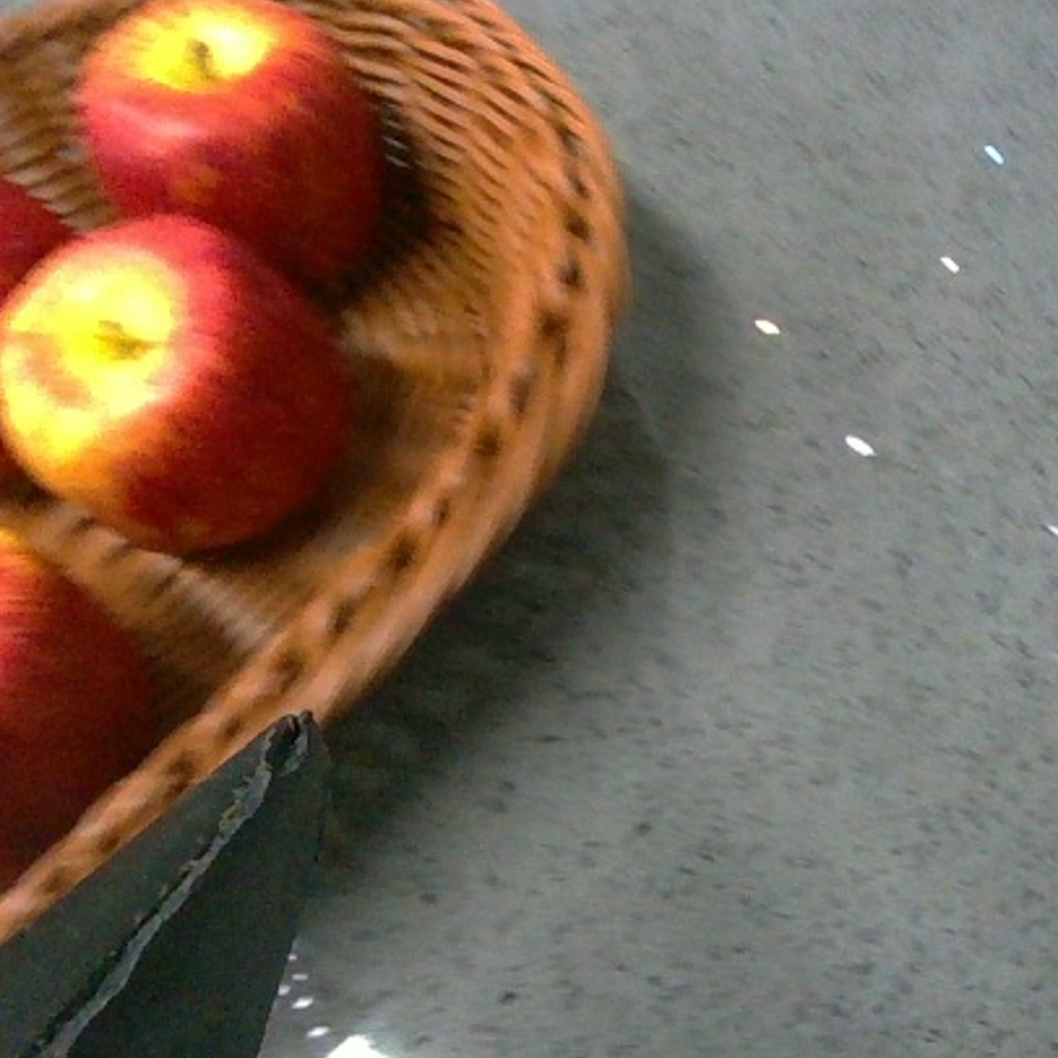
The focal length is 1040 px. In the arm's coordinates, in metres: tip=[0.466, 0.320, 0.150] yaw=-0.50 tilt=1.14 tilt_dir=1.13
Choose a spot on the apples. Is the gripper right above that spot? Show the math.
Apples: pixel (165, 373)
Spot straight below the gripper: (748, 981)
Error right in the image ≈ -0.111 m
Error up in the image ≈ 0.103 m
Image right, in the arm's axes = (cos(yaw), sin(yaw)) = (cos(-0.50), sin(-0.50)) = (0.878, -0.479)
Image up, in the arm's axes = (-sin(yaw), cos(yaw)) = (0.479, 0.878)
Move = error right × image right + error up × image up = -0.111 × (0.878, -0.479) + 0.103 × (0.479, 0.878) = (-0.048, 0.144) m
New position = tip + move = (0.466, 0.320) + (-0.048, 0.144) = (0.418, 0.464) m
Distance to move = √((-0.048)² + 0.144²) = 0.152 m
Lined up (within 0.02 m)? 0.152 ≥ 0.02, so no
